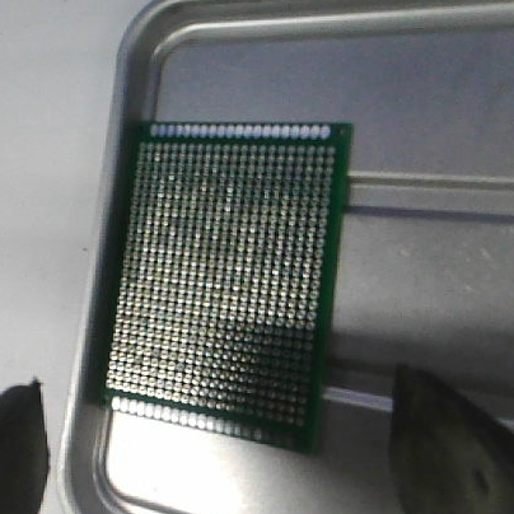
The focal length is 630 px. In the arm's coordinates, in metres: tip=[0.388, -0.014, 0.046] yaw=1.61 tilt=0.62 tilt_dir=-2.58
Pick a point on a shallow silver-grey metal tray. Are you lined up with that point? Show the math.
Shallow silver-grey metal tray: pixel (471, 79)
Where the gripper would land, going straight down: (276, 407)
Offset right in the image ≈ 0.050 m
Offset up in the image ≈ 0.076 m
Image right, in the arm's axes = (cos(yaw), sin(yaw)) = (cos(1.61), sin(1.61)) = (-0.039, 0.999)
Image up, in the arm's axes = (-sin(yaw), cos(yaw)) = (-0.999, -0.039)
Move = offset right * image right + offset up * image up = 0.050 * (-0.039, 0.999) + 0.076 * (-0.999, -0.039) = (-0.078, 0.047) m
Target = tip + move = (0.388, -0.014) + (-0.078, 0.047) = (0.310, 0.033) m
Distance to move = sqrt((-0.078)^2 + 0.047^2) = 0.091 m
Lined up (within 0.02 m)? 0.091 >= 0.02, so no
